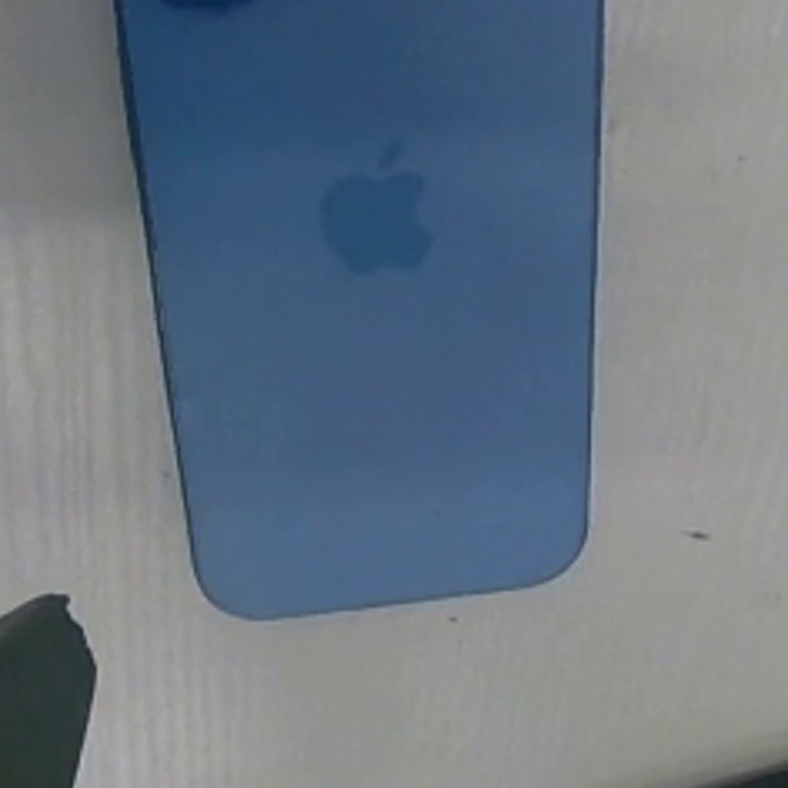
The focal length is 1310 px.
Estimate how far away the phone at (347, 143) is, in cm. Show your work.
Actual size ≈ 7.1 cm
Opposite edges: (132, 149), (600, 138)
Size in the image = √((600 - 132)² + (149 - 138)²) = 468 px
Distance from the camera = focal length × actual size / size in the image = 1310 × 7.1 / 468 = 19.9 cm
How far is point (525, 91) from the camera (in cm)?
19.8
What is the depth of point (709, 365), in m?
0.233
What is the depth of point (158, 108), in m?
0.189
